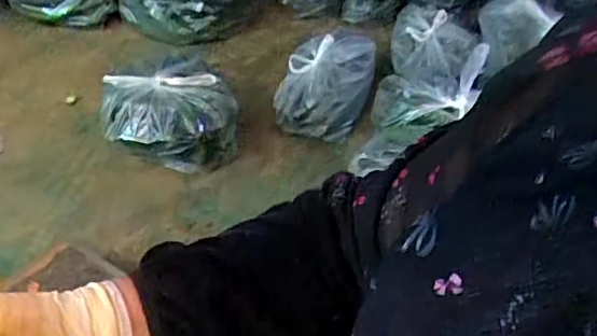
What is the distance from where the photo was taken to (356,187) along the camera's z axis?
16.39 inches

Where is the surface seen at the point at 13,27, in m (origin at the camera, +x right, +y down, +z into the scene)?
(-0.843, -0.416, 1.764)

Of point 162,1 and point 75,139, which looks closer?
point 75,139

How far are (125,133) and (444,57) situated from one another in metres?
0.796

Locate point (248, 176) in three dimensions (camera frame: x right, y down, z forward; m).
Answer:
(-0.116, 0.019, 1.378)

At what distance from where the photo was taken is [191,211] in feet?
4.236

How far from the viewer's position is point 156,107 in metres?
1.253

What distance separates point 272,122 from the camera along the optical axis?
4.633ft

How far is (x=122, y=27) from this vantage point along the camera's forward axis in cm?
168.0

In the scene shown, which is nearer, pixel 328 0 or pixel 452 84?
pixel 452 84

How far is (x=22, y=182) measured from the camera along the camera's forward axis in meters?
1.251

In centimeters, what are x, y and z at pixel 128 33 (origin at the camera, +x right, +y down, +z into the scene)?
(-48.3, -38.2, 169.7)

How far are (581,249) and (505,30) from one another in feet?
4.096

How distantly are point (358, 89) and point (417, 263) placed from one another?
46.72 inches

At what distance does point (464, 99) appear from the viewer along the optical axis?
125.6 cm

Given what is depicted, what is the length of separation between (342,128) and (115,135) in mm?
519

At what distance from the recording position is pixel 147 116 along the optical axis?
1.251 meters

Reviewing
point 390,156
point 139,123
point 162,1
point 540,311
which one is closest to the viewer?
point 540,311

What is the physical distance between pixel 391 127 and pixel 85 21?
0.992 metres

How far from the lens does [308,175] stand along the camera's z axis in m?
1.427

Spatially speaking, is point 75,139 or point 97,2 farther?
point 97,2

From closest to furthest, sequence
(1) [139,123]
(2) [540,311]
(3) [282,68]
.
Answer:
1. (2) [540,311]
2. (1) [139,123]
3. (3) [282,68]

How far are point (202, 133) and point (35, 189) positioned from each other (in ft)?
1.207
